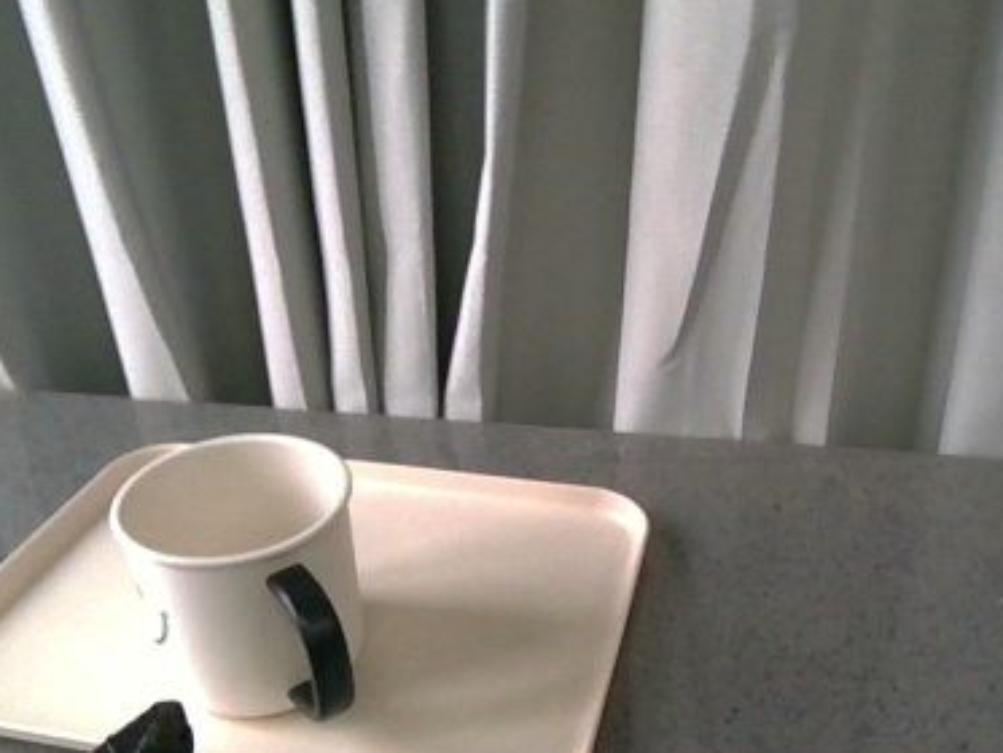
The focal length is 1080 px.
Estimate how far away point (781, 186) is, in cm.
53.0
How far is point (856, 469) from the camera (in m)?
0.611
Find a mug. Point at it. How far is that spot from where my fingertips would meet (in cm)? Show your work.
Where the fingertips would meet: at (633, 740), depth: about 10.0 cm
Mug: at (235, 525), depth: about 46.1 cm
Ahead = object depth - fingertip depth = 46.1 - 10.0 = 36.1 cm
Right of the fingertips: about -14.3 cm
Down from the fingertips: about -1.1 cm
Distance = sqrt(ahead^2 + right^2 + down^2) = sqrt(36.1^2 + (-14.3)^2 + (-1.1)^2) = 38.8 cm
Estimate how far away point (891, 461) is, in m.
0.619
